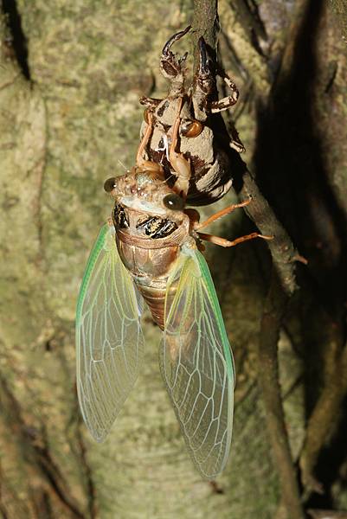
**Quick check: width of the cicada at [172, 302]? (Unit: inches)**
About 0.9 inches

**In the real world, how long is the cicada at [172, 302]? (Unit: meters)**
About 0.060 meters

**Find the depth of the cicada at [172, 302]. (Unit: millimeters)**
About 181 millimeters

